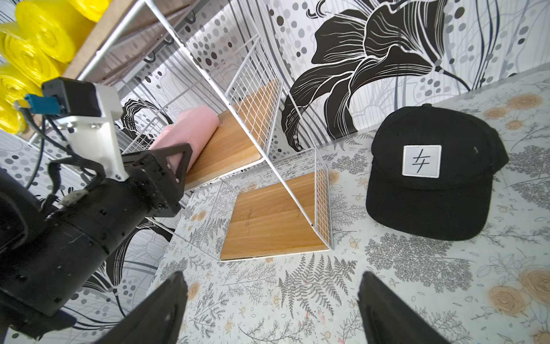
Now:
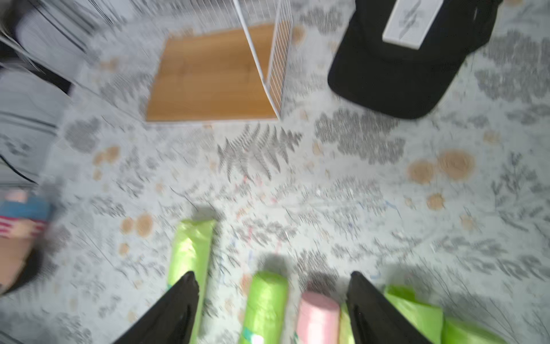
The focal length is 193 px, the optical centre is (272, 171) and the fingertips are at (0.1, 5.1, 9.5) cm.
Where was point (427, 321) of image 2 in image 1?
out of view
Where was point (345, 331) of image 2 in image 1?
out of view
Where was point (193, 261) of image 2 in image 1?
out of view
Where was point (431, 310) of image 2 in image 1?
out of view
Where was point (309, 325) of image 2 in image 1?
out of view
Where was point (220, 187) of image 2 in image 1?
[284, 325]
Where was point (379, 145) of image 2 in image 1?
[440, 269]
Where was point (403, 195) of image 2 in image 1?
[496, 332]
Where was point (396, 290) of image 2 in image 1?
out of view
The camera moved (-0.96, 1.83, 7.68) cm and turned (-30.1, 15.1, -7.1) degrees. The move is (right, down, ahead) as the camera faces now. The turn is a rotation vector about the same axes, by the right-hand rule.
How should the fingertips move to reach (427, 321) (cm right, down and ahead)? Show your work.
In image 1: out of view, so can't triangulate
Depth by eye: about 19.3 cm
Right of the camera: about 15.6 cm
Down from the camera: about 14.0 cm
From the fingertips = (right, down, depth) - fingertips = (15.6, 14.0, 19.3) - (0.1, 5.1, 9.5) = (15.5, 8.9, 9.8) cm
Between the fingers? no
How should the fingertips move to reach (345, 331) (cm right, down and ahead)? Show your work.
In image 1: out of view, so can't triangulate
Depth by eye: about 20.8 cm
Right of the camera: about 7.9 cm
Down from the camera: about 16.1 cm
From the fingertips = (right, down, depth) - fingertips = (7.9, 16.1, 20.8) - (0.1, 5.1, 9.5) = (7.8, 11.0, 11.3) cm
Between the fingers? no
